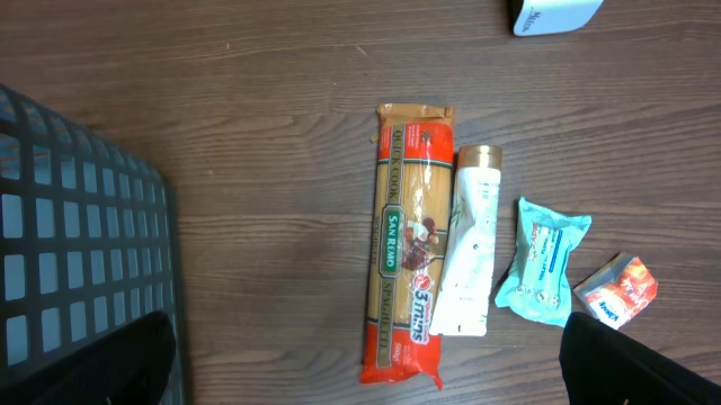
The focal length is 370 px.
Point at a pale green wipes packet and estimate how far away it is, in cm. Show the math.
Position in the image: (534, 291)
Opposite edges: (529, 318), (556, 212)
Size in pixels = √((556 − 529)² + (318 − 212)²) = 109 px
Physical size ≈ 12.4 cm
Depth = focal length × physical size / size in pixels = 370 × 12.4 / 109 = 42.1 cm
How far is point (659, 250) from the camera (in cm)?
42.2
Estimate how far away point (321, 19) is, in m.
0.468
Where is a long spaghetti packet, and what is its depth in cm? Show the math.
Position in the image: (411, 213)
Opposite edges: (401, 379), (420, 105)
Size in pixels = √((420 − 401)² + (379 − 105)²) = 275 px
Physical size ≈ 30.5 cm
Depth = focal length × physical size / size in pixels = 370 × 30.5 / 275 = 41.0 cm
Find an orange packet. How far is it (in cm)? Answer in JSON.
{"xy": [620, 288], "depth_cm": 38.7}
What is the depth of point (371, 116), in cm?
45.4
